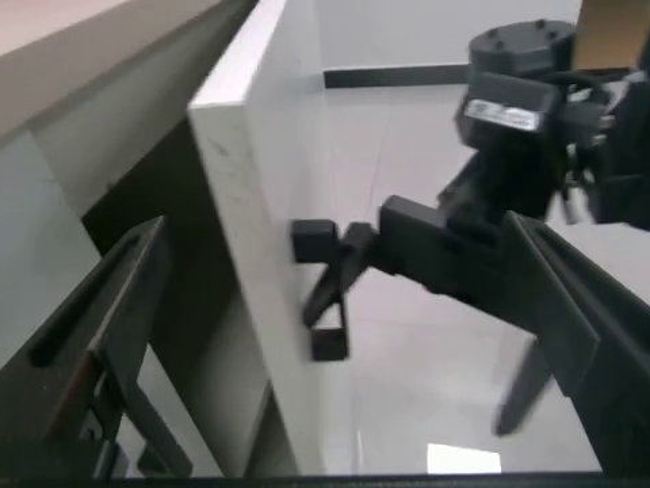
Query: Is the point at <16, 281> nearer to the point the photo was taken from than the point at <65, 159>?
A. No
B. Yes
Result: B.
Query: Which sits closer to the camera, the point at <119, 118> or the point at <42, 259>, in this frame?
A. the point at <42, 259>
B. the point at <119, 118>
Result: A.
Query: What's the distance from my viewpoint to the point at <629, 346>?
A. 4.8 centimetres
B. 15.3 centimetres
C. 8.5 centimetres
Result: C.
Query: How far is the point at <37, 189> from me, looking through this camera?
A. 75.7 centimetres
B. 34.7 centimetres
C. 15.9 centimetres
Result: C.
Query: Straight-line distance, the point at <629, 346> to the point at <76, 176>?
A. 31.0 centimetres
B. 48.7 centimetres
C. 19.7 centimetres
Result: C.
